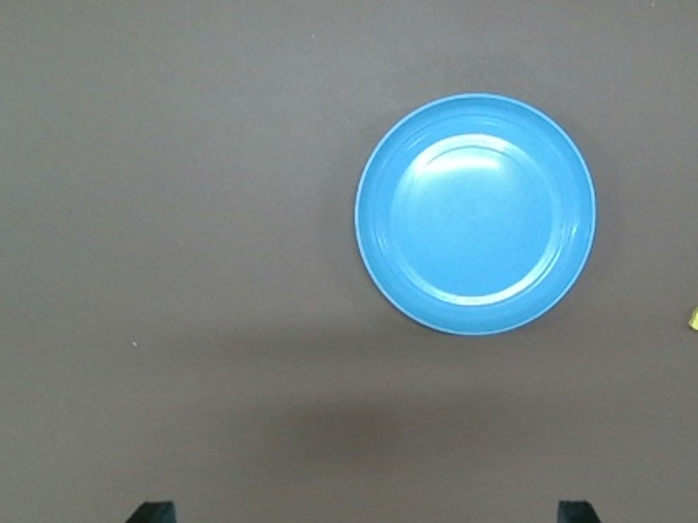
[request] Can you tell how far the spot at (618,375) is from the camera? Measure in inches. Number only.
[reply] 21.7
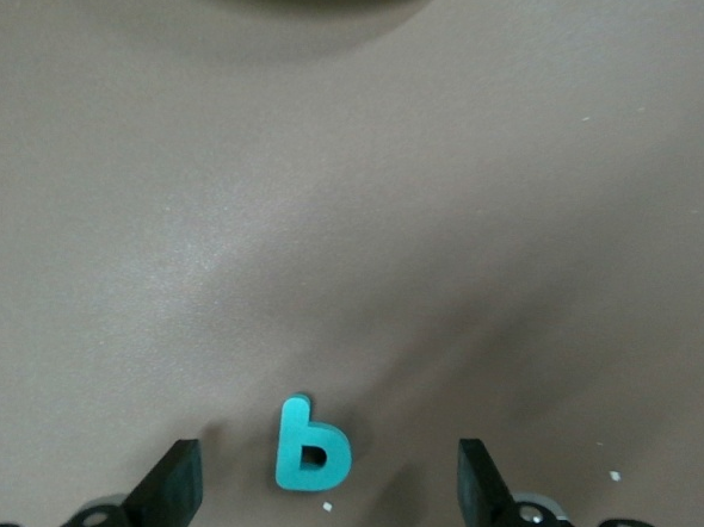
[request] Can you tell how far the spot at (396,336) is from the camera? Measure in inches. Number only.
[reply] 6.7
